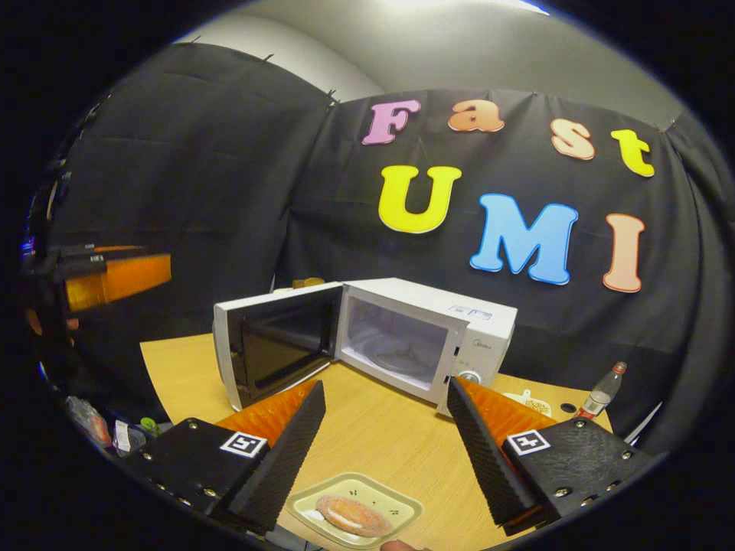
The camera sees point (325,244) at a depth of one hundred nine centimetres.
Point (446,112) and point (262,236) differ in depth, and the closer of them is point (446,112).
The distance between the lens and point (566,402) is forty-one centimetres.
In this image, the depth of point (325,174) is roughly one hundred thirteen centimetres.
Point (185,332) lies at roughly one hundred five centimetres from the camera.
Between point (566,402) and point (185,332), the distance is one hundred sixty-seven centimetres.
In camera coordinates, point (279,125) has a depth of one hundred fifteen centimetres.
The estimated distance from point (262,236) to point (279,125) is seventy-nine centimetres.
